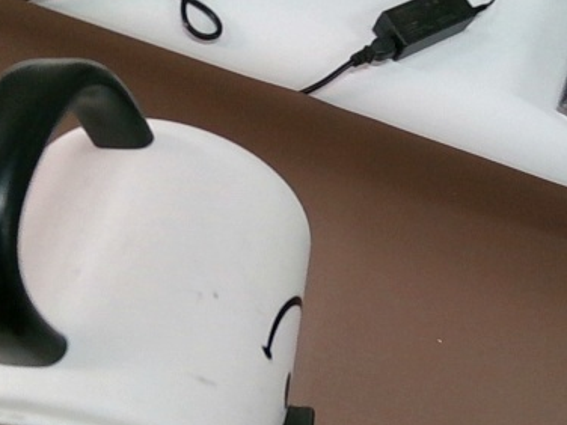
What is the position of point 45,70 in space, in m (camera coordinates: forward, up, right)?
(0.106, 0.025, -0.042)

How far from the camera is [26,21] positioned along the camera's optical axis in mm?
515

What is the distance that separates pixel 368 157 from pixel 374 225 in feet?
0.22

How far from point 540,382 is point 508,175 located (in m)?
0.20

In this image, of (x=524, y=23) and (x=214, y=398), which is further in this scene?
(x=524, y=23)

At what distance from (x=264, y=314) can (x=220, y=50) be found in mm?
469

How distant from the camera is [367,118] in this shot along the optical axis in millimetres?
564

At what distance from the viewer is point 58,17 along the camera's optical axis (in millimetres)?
524

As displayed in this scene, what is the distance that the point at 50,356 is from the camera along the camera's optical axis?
108 millimetres

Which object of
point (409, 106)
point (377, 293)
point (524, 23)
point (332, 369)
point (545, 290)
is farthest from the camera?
point (524, 23)

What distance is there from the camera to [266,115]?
1.764 ft

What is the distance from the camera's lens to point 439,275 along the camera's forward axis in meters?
0.52

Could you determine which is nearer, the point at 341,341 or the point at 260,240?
the point at 260,240

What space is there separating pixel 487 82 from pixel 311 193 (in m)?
0.26

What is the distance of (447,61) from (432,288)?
26.4 centimetres

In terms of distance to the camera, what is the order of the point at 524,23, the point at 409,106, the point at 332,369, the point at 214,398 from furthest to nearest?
1. the point at 524,23
2. the point at 409,106
3. the point at 332,369
4. the point at 214,398

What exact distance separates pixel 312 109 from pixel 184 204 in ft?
1.40

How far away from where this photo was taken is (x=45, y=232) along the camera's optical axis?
0.13 m

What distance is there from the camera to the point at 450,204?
1.814 ft

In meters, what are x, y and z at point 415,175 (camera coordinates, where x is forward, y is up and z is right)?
(0.554, 0.035, 0.126)

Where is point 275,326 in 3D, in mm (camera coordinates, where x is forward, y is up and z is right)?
(141, -27, -2)

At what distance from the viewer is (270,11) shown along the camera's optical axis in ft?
1.96

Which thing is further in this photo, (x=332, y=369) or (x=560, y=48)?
(x=560, y=48)
